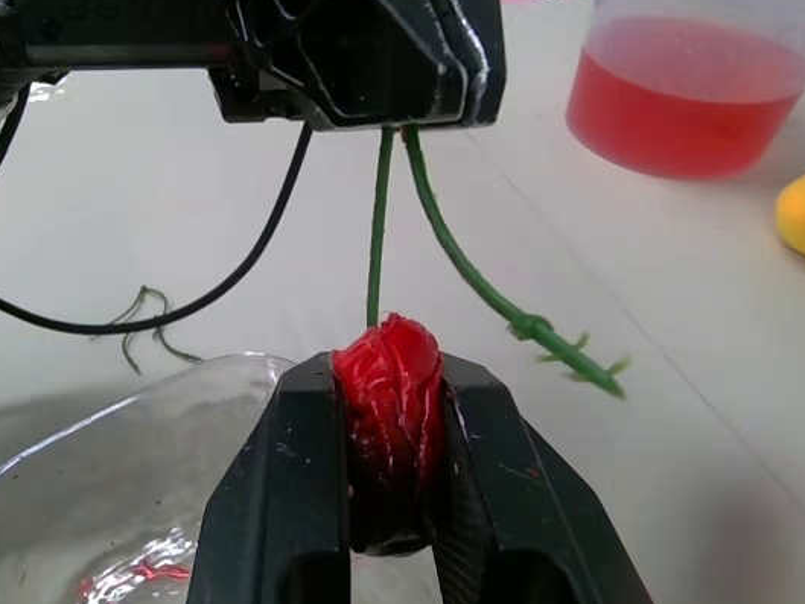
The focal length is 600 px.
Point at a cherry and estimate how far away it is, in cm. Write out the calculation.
Position in the image: (385, 382)
Endpoints: (382, 321), (409, 551)
Span in the image = sqrt((409 - 382)^2 + (551 - 321)^2) = 232 px
Physical span ≈ 3.0 cm
Distance from the camera = focal length * physical span / span in the image = 600 * 3.0 / 232 = 7.8 cm
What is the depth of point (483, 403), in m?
0.073
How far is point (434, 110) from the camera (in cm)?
6.8
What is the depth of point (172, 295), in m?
0.380
